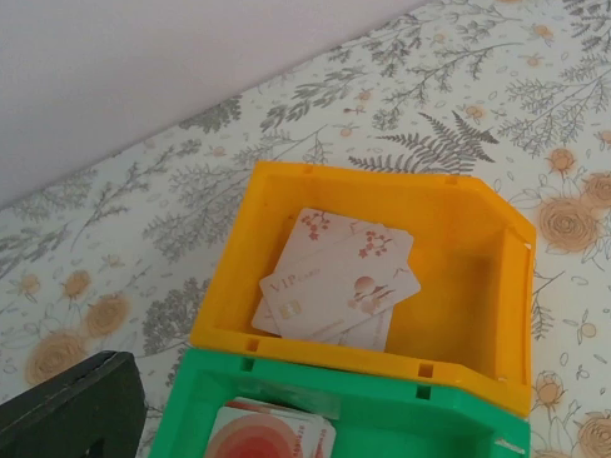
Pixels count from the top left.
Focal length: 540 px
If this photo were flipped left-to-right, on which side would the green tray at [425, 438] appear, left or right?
Left.
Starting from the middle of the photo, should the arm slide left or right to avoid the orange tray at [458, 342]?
Left.
